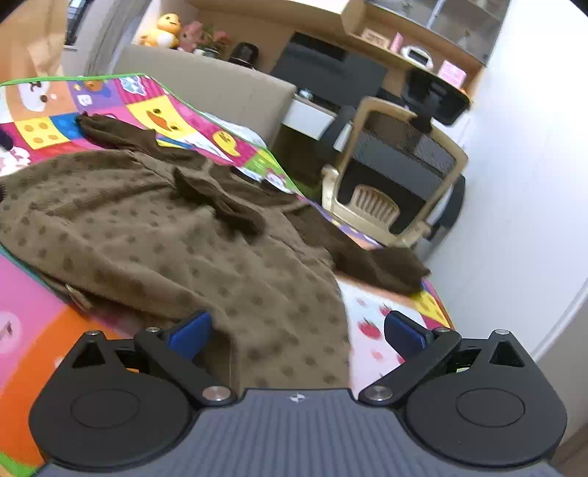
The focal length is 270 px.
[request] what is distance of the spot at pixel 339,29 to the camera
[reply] 132.7 cm.
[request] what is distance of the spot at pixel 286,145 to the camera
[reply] 159.6 cm.
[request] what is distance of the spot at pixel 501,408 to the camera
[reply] 4.2 cm.
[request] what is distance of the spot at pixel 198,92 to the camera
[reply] 131.2 cm.
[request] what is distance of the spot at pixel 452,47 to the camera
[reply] 125.0 cm.
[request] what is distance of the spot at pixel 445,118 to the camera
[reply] 81.3 cm.
